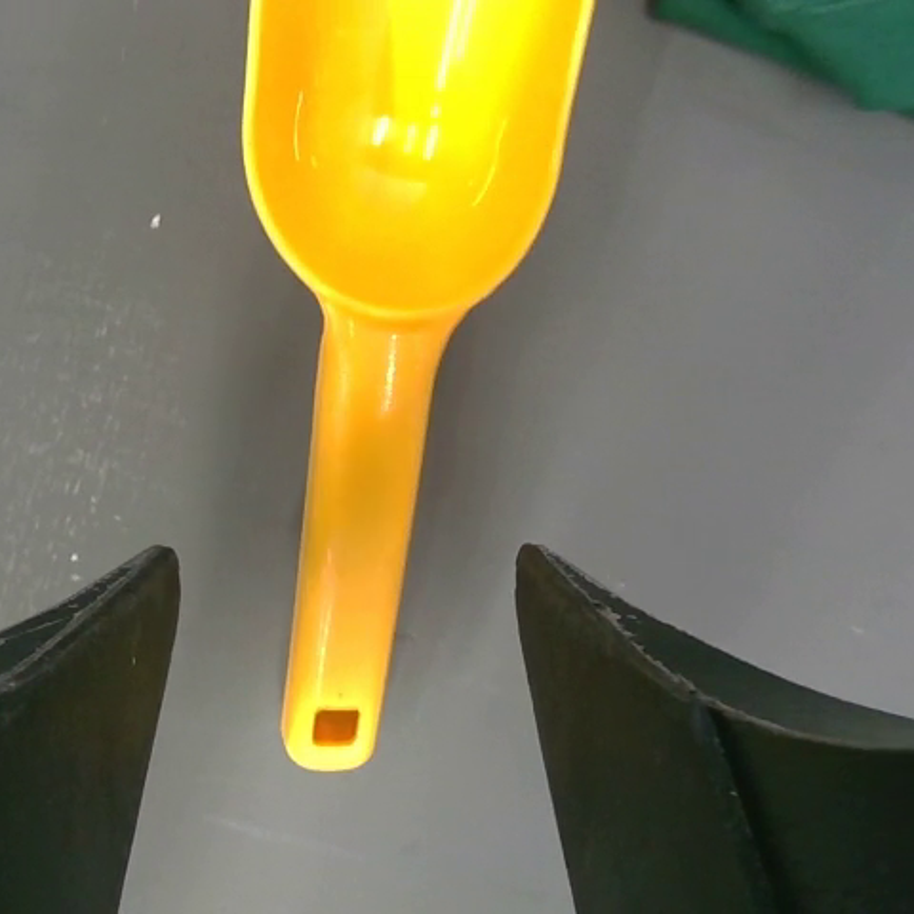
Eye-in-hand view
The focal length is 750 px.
[request] Hey, is the orange scoop within 5 cm of your fingertips right now?
[reply] Nope.
